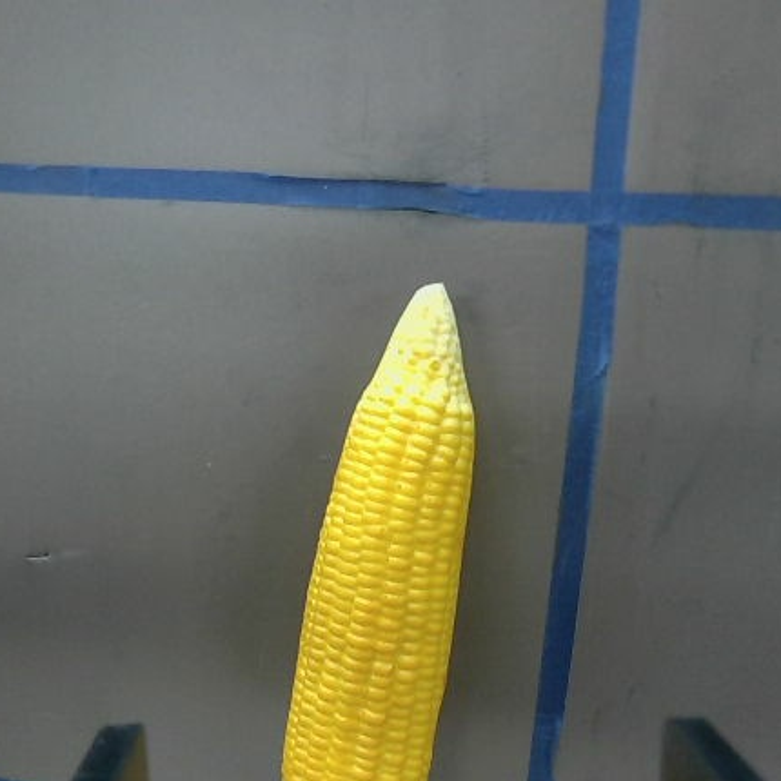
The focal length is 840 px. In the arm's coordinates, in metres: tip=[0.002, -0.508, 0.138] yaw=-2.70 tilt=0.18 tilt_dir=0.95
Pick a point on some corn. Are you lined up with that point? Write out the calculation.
Corn: pixel (385, 576)
Spot straight below the gripper: (422, 571)
Error right in the image ≈ -0.010 m
Error up in the image ≈ -0.001 m
Image right, in the arm's axes = (cos(yaw), sin(yaw)) = (cos(-2.70), sin(-2.70)) = (-0.904, -0.427)
Image up, in the arm's axes = (-sin(yaw), cos(yaw)) = (0.427, -0.904)
Move = error right × image right + error up × image up = -0.010 × (-0.904, -0.427) + (-0.001) × (0.427, -0.904) = (0.009, 0.005) m
New position = tip + move = (0.002, -0.508) + (0.009, 0.005) = (0.011, -0.503) m
Length of the move = √(0.009² + 0.005²) = 0.010 m
Lined up (within 0.02 m)? 0.010 < 0.02, so yes
